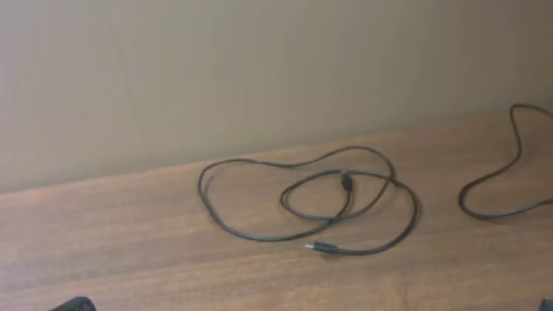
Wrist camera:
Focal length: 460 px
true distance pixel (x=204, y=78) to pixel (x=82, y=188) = 8.8 inches
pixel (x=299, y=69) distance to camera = 23.9 inches
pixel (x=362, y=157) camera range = 22.4 inches
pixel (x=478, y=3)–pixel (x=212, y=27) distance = 13.4 inches
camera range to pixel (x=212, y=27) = 23.2 inches
